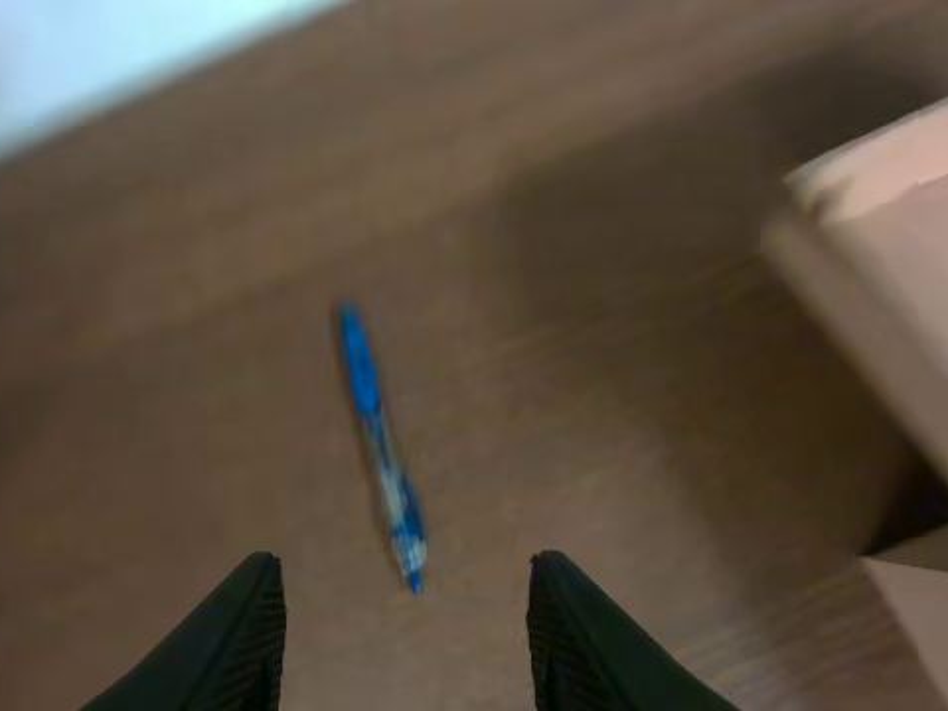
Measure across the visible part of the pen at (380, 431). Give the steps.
Actual span ~ 14.1 cm
Edges: (346, 301), (422, 589)
Span in pixels = sqrt((422 - 346)**2 + (589 - 301)**2) = 298 px
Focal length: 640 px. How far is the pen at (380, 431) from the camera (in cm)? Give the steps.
Distance from the camera = focal length * actual span / span in pixels = 640 * 14.1 / 298 = 30.3 cm
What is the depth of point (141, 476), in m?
0.32
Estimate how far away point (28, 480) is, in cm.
32.9
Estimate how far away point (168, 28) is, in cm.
36.5
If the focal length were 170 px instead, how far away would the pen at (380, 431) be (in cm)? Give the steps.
Distance from the camera = focal length * actual span / span in pixels = 170 * 14.1 / 298 = 8.0 cm
